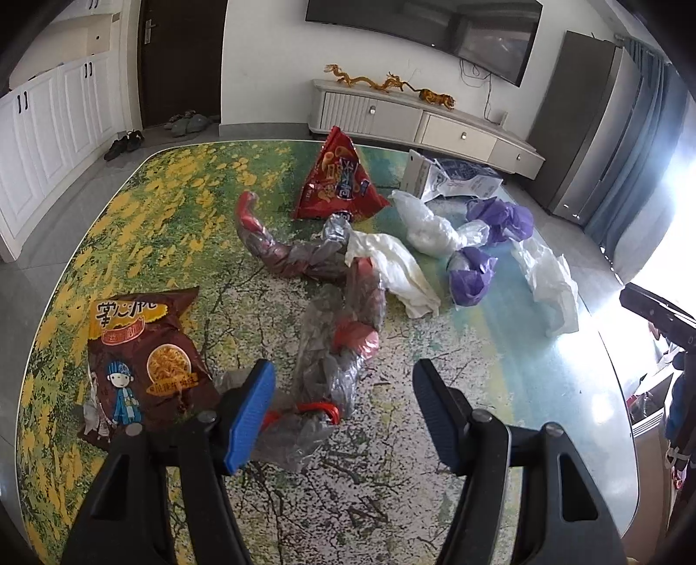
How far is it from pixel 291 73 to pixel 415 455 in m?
1.806

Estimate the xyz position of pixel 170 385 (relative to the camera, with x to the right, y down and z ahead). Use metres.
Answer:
(-0.088, 0.047, 0.109)

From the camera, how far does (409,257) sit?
193 mm

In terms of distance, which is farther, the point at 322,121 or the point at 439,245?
the point at 322,121

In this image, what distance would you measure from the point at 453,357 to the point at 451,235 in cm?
9.9

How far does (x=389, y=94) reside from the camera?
47.13 inches

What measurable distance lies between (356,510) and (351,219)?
216 millimetres

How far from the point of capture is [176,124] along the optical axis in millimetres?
1403

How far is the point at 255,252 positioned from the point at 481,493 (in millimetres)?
167

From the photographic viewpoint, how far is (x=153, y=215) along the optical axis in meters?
0.206

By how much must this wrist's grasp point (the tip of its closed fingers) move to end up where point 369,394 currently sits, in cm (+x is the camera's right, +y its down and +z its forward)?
(1.4, 2.2, 1.1)

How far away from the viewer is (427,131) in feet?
4.436

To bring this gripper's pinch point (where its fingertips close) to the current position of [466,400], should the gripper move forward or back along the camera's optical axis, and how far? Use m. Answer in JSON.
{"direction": "back", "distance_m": 0.049}

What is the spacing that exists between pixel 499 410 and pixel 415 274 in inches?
4.53

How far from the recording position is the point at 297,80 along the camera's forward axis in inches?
48.34

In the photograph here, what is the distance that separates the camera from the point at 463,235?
0.213 meters

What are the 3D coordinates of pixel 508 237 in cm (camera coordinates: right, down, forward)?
(18.6, -6.2, 25.7)

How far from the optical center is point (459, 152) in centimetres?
148.4

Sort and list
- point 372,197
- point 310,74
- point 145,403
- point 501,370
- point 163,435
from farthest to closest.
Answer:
point 310,74 → point 372,197 → point 501,370 → point 145,403 → point 163,435

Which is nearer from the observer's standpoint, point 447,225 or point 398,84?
point 447,225

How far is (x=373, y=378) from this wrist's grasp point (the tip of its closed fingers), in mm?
29

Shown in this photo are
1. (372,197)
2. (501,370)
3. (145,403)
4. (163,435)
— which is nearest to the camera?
(163,435)

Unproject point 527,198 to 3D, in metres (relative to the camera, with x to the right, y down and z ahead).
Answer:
(1.476, -0.756, 1.678)

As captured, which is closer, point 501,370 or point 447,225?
point 501,370

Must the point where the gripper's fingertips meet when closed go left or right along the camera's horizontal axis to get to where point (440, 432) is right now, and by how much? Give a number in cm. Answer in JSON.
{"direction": "right", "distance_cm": 3.2}

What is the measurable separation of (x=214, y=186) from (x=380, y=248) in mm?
193

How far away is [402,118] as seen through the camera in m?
1.278
